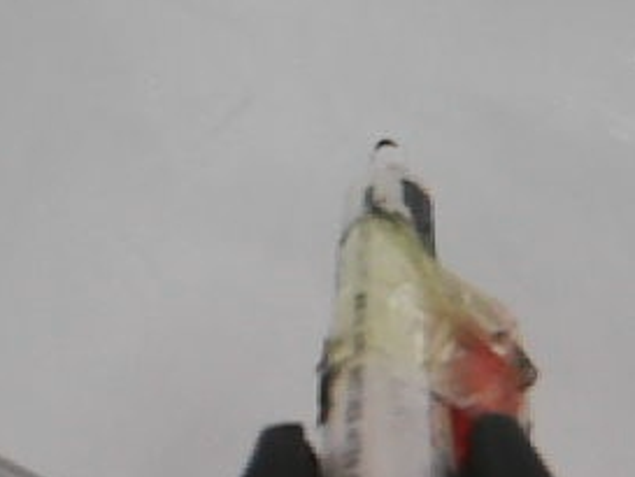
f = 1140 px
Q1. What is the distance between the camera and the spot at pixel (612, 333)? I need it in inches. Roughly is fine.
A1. 12 inches

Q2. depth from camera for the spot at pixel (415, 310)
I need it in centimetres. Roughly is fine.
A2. 14 centimetres

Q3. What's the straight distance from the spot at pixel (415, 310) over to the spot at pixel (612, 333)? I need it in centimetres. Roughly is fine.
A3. 17 centimetres

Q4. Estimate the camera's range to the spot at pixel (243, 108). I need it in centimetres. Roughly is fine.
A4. 32 centimetres

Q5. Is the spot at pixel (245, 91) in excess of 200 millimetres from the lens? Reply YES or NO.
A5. YES

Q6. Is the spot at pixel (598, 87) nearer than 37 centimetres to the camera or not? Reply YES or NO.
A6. YES

